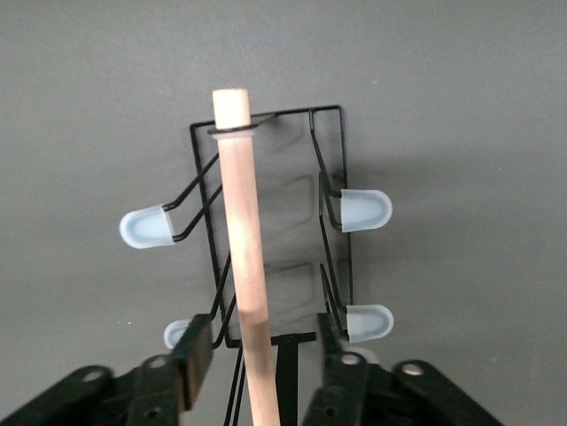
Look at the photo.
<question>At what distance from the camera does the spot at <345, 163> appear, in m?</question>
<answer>roughly 0.310 meters</answer>
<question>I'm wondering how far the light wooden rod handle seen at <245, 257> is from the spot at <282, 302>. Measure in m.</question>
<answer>roughly 0.218 meters</answer>
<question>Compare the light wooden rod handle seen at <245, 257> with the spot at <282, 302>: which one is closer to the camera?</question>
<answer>the light wooden rod handle seen at <245, 257></answer>
